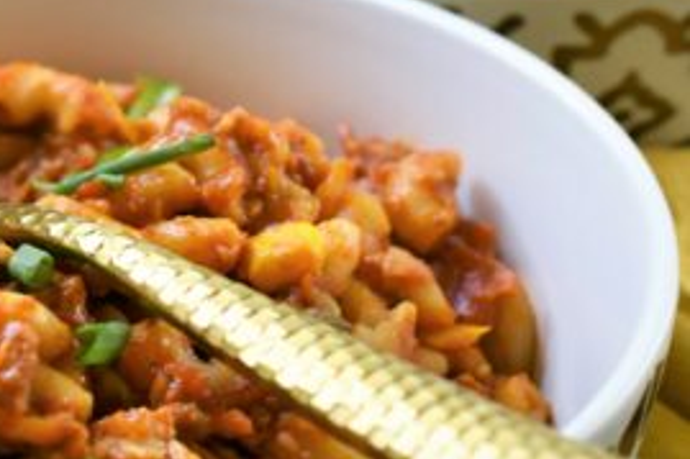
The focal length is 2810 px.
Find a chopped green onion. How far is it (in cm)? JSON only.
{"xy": [132, 162], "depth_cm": 36.6}
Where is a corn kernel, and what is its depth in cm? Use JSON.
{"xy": [283, 255], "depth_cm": 35.3}
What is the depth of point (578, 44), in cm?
41.7
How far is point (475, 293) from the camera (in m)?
0.38
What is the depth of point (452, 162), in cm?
38.7
